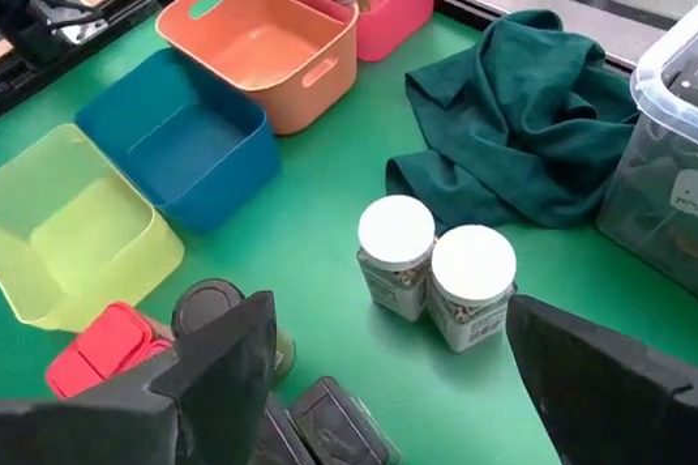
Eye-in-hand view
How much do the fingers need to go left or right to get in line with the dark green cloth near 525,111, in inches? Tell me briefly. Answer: Around 5 in right.
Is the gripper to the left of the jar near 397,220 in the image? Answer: yep
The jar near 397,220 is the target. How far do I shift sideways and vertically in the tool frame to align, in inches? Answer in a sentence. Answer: Go 1 in right and 1 in down.
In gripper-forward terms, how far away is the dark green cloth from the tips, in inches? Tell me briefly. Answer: About 10 in.
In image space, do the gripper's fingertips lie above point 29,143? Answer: Nope.
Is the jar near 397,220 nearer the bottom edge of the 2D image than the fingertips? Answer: Nope.
